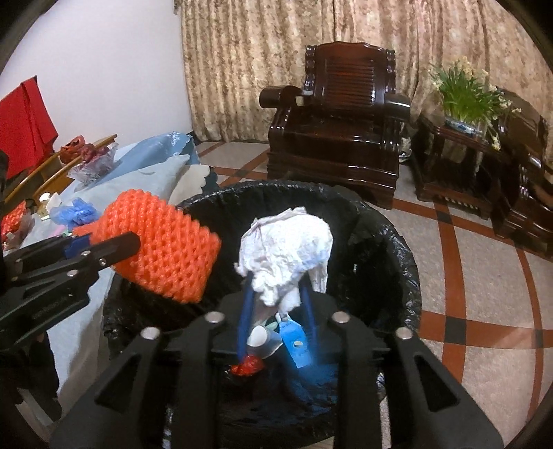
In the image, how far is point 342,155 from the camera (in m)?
1.040

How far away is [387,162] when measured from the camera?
3.060ft

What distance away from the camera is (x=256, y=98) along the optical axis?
183.2cm

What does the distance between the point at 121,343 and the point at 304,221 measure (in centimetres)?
19.7

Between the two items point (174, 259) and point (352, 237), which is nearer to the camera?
point (174, 259)

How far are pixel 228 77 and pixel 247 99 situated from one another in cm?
33.9

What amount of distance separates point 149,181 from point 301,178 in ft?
3.362

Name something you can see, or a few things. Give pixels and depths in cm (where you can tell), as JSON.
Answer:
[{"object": "crumpled white tissue", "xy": [287, 248], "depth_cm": 10.8}, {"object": "blue scrap", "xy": [293, 338]}]

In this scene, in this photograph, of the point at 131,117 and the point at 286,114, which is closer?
the point at 286,114

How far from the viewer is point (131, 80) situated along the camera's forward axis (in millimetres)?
1340

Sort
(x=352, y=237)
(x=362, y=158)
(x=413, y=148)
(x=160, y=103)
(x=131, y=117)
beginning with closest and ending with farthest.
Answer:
(x=352, y=237) < (x=362, y=158) < (x=413, y=148) < (x=131, y=117) < (x=160, y=103)

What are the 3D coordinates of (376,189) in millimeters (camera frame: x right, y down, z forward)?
(533, -196, 1039)

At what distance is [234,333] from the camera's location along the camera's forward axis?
0.069m

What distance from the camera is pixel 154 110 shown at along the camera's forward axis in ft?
5.726

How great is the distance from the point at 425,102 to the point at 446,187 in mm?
691

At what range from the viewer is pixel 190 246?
0.500 ft

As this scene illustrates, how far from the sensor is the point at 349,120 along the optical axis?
133.7cm

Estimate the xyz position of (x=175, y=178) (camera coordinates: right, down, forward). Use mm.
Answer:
(-219, -103, 409)
